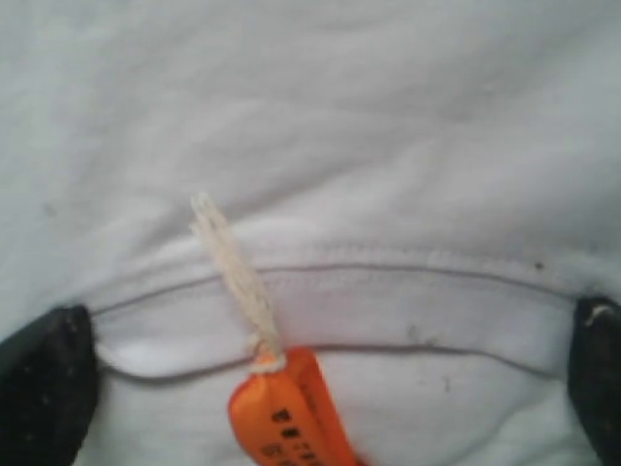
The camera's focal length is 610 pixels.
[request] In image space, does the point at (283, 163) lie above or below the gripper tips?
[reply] above
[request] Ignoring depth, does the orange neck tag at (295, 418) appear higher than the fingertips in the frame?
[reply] no
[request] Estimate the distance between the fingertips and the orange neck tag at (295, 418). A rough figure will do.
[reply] 2 centimetres
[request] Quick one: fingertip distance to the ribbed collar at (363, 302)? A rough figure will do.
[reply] 1 centimetre
